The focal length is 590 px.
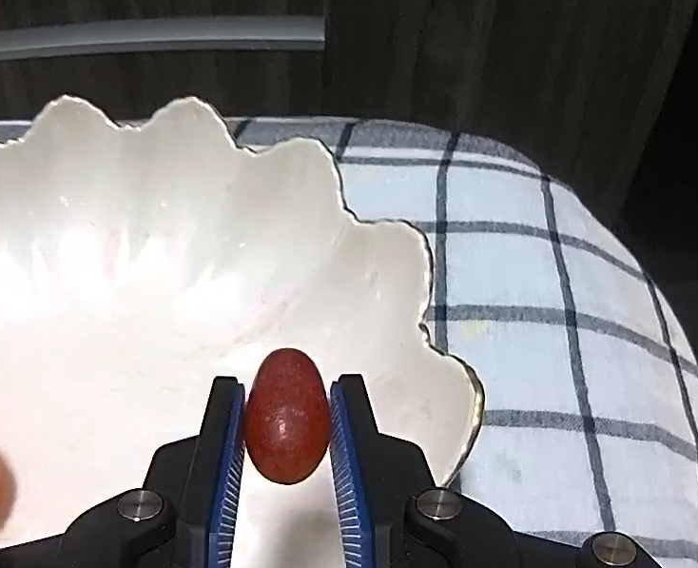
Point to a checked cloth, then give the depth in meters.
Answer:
(544, 303), 0.268 meters

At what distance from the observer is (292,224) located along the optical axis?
0.778 feet

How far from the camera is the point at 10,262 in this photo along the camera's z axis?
0.246 metres

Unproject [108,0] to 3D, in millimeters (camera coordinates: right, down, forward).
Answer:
(-246, -294, 521)

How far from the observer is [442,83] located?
624mm

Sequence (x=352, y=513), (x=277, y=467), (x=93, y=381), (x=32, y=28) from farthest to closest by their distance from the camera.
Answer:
(x=32, y=28) → (x=93, y=381) → (x=277, y=467) → (x=352, y=513)

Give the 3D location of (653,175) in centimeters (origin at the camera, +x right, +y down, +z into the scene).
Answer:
(37.5, -12.3, 63.8)

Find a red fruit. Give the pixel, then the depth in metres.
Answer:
[284,425], 0.112 metres

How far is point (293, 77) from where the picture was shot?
609 mm

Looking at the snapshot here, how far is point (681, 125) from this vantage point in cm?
56.9

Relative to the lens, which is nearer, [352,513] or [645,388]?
[352,513]

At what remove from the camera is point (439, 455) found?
162mm

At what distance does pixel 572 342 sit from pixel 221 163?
0.584 feet

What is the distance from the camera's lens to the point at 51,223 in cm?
25.1

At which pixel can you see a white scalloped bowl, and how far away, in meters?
(126, 226), 0.258 meters

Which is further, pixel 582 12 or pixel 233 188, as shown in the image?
pixel 582 12

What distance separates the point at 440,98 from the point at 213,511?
62.4 cm

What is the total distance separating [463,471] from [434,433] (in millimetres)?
59

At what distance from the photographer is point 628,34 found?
1.873ft

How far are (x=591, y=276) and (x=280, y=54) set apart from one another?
434 mm
